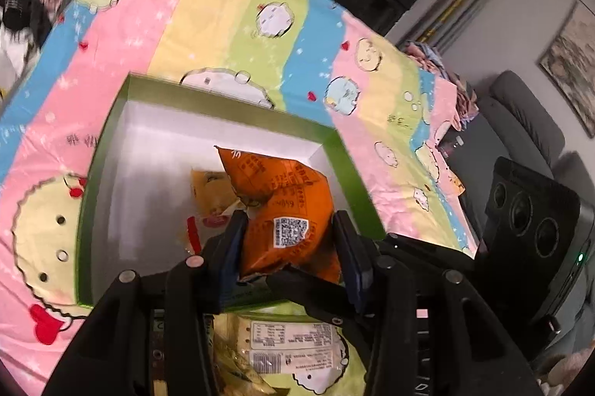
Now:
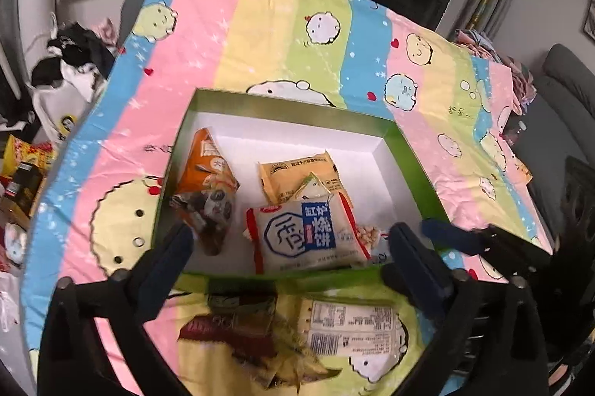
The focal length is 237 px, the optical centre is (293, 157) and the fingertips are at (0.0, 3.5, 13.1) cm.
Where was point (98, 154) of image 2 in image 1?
[20, 143]
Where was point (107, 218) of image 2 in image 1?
[29, 224]
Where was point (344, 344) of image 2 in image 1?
[287, 362]
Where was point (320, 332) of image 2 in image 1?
[261, 352]
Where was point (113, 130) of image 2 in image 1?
[38, 114]
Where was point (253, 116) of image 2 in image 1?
[186, 109]
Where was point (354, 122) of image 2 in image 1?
[293, 126]
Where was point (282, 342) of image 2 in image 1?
[227, 369]
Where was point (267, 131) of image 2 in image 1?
[200, 128]
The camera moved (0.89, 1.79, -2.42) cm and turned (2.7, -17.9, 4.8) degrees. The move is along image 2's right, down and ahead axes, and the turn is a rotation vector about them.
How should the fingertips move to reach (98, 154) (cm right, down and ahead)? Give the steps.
In image 1: (20, 143)
Lens distortion: too large to triangulate
Depth by eye ≈ 20.5 cm
Right of the camera ≈ -22.6 cm
Down from the camera ≈ -0.4 cm
Offset = (right, down, depth) - fingertips = (-22.6, -0.4, 20.5) - (0.0, 3.5, 13.1) = (-22.6, -3.9, 7.4) cm
Between the fingers? no
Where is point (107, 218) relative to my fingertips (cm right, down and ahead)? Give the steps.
In image 1: (29, 224)
Lens distortion: too large to triangulate
Depth by eye ≈ 17.0 cm
Right of the camera ≈ -17.9 cm
Down from the camera ≈ 5.8 cm
Offset = (right, down, depth) - fingertips = (-17.9, 5.8, 17.0) - (0.0, 3.5, 13.1) = (-17.9, 2.3, 3.9) cm
Between the fingers? no
